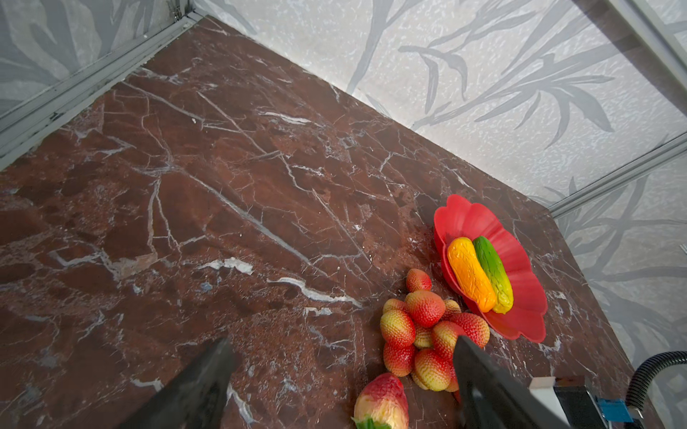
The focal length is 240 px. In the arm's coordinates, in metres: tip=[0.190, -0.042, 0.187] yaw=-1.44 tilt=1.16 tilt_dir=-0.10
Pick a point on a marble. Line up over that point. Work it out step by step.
Marble: at (227, 204)
Where the gripper would land: (250, 383)
Offset right in the picture ≈ -0.064 m
Offset up in the picture ≈ 0.177 m
Picture right, in the arm's axes = (cos(yaw), sin(yaw)) = (cos(-1.44), sin(-1.44)) = (0.130, -0.991)
Picture up, in the arm's axes = (-sin(yaw), cos(yaw)) = (0.991, 0.130)
Move = offset right × picture right + offset up × picture up = -0.064 × (0.130, -0.991) + 0.177 × (0.991, 0.130) = (0.167, 0.086) m
Goal = tip + move = (0.190, -0.042) + (0.167, 0.086) = (0.357, 0.044) m
Length of the move = √(0.167² + 0.086²) = 0.188 m
Lined up before the move (within 0.02 m)? 0.188 ≥ 0.02, so no
